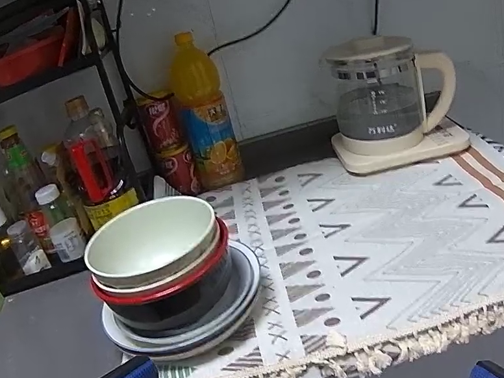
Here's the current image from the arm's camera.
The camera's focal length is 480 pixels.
Operator: Check whether the orange juice bottle at (194, 73) measures more than 6 inches from side to side. Write 1 for yes and 0 for no.
Robot: 0
Operator: For this photo, is the cloth at (382, 269) or the cream appliance at (386, 123) closer to the camera?
Robot: The cloth
